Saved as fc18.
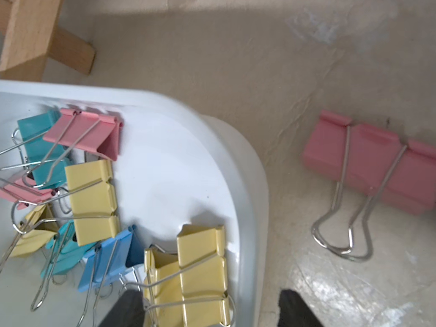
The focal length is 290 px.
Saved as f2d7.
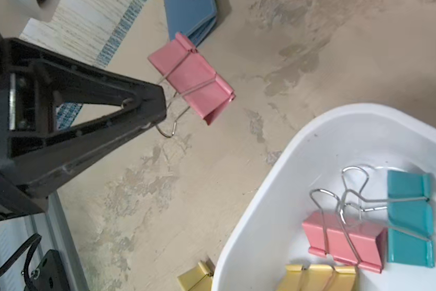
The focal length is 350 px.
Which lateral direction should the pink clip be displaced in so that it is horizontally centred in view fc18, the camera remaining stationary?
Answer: right
